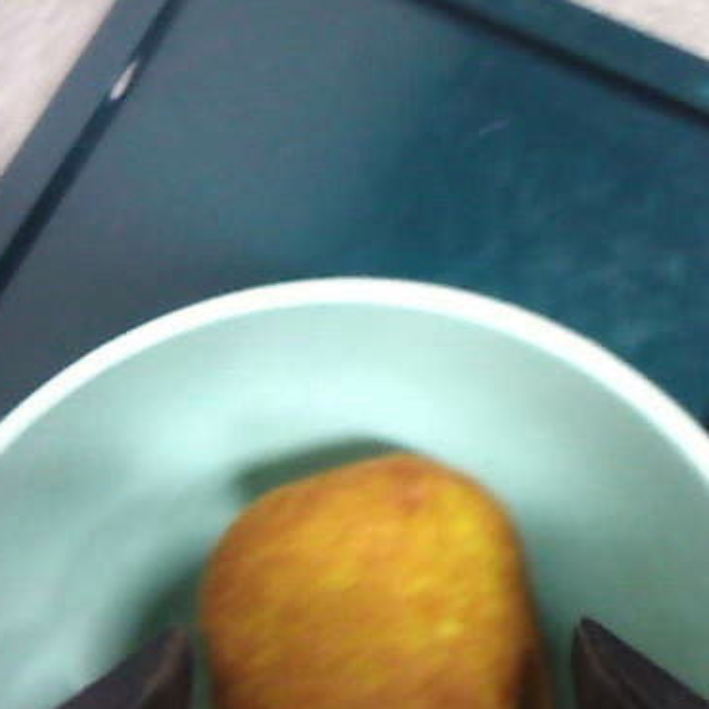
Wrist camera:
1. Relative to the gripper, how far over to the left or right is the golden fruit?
0.2cm to the left.
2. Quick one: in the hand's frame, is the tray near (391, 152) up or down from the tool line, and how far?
6.3cm up.
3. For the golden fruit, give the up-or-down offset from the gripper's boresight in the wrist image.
0.2cm down.
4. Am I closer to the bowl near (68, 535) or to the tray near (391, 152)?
The bowl.
